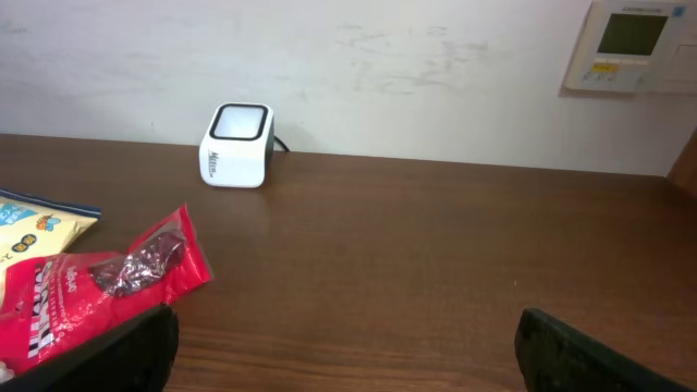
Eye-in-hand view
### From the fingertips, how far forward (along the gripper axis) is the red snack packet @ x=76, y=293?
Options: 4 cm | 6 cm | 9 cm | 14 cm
14 cm

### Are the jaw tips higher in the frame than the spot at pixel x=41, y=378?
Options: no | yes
yes

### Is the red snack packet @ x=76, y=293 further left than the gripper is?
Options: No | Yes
Yes

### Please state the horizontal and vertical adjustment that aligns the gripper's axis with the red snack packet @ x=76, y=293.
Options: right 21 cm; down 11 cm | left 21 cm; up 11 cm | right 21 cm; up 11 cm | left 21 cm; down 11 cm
left 21 cm; down 11 cm

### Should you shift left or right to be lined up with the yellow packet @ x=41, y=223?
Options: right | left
left

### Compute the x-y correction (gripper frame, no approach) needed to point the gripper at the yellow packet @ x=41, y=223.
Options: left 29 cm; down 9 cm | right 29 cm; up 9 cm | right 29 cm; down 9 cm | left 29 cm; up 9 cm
left 29 cm; down 9 cm

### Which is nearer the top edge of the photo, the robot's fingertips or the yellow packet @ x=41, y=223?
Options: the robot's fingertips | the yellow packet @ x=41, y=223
the yellow packet @ x=41, y=223

